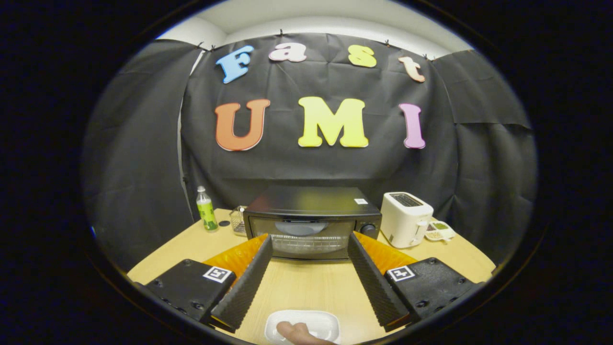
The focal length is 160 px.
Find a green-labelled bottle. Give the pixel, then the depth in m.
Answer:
[206, 209], 0.476 m

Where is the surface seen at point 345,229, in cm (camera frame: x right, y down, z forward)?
(8.1, 13.5, 34.4)

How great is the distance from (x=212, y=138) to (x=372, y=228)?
858 millimetres

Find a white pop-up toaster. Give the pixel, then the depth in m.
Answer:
(406,218), 0.383 m

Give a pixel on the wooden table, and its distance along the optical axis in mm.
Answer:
(306,287), 298 mm

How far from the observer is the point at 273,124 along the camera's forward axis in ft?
2.339

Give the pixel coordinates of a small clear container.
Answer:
(237,221)

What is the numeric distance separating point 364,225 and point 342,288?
0.646 feet

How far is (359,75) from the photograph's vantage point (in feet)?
2.291

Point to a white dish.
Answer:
(323,325)

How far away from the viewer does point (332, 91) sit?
28.27 inches

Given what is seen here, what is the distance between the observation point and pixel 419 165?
2.433 feet

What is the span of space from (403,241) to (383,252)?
417 millimetres

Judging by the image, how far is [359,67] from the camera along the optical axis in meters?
0.688

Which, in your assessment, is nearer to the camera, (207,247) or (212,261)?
(212,261)

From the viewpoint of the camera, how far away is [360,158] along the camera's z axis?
726 millimetres

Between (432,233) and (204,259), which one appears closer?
(204,259)

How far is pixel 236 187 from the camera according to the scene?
2.408 ft

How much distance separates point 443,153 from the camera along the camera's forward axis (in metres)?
0.723

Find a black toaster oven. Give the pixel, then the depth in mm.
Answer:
(311, 221), 334 mm

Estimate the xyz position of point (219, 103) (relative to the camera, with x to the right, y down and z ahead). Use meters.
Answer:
(-0.522, -0.499, 0.690)

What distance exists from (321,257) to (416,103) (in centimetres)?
103.8

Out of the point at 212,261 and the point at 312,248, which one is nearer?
the point at 212,261
